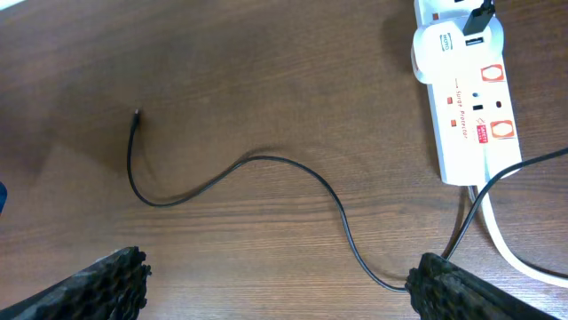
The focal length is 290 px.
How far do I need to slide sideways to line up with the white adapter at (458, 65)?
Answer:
Best guess: 154 millimeters right.
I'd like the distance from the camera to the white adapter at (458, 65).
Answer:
It's about 251 millimeters away.
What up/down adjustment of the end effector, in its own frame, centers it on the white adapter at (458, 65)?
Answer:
You need 42 millimeters up.
